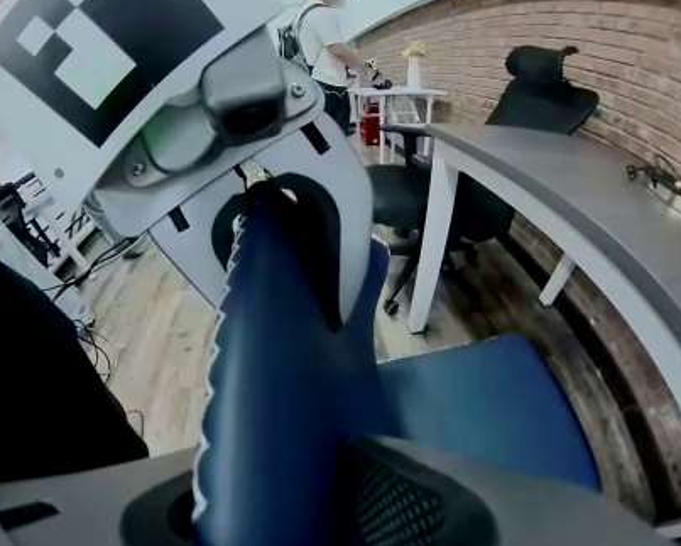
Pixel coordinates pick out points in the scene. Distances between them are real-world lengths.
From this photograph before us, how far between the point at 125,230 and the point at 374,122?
3322 millimetres

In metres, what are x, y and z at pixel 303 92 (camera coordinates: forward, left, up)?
(0.092, 0.013, 0.073)

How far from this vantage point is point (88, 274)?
1437 mm

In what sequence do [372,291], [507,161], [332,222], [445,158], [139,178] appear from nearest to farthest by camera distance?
[139,178]
[332,222]
[372,291]
[507,161]
[445,158]

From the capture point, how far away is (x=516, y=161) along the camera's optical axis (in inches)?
13.94

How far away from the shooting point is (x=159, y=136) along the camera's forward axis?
80 millimetres

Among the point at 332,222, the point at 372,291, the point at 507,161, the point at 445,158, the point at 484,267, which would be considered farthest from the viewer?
the point at 484,267

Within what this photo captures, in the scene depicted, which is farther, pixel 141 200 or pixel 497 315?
pixel 497 315

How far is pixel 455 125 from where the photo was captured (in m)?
0.542

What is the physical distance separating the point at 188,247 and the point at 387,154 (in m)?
2.971

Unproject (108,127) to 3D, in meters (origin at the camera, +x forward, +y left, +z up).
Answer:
(0.060, 0.074, 0.052)

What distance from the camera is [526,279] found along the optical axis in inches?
47.01

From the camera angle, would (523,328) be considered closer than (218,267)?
No

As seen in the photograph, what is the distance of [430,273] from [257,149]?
779mm

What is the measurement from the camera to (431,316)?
1.053 metres

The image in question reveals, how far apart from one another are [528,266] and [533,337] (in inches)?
17.67

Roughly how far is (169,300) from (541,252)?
196.5 cm

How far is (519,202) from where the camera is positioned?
35.5cm

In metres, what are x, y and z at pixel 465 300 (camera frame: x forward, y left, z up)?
(1.111, -0.573, -0.112)

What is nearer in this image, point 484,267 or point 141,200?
point 141,200

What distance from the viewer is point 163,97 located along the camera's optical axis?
63 millimetres

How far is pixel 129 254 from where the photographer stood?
1650mm
